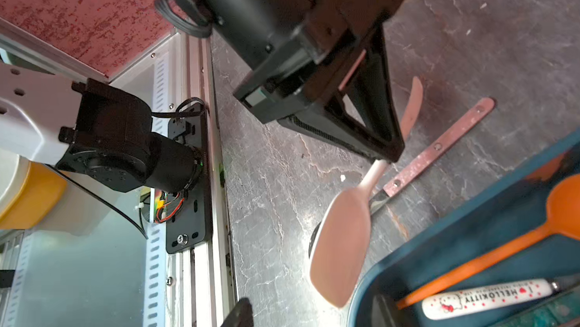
Reading the image line by line, starting at the top like a page of text, which of the pale spoon seen at (341, 244) or the white printed handle seen at (485, 299) comes later? the white printed handle
Suppose something hits the pale spoon seen at (341, 244) on the side next to the white printed handle seen at (485, 299). Does the pale spoon seen at (341, 244) move left or right in the image? left
After a quarter turn to the left, which edge would the white printed handle seen at (485, 299) be closer to, the top or bottom? top
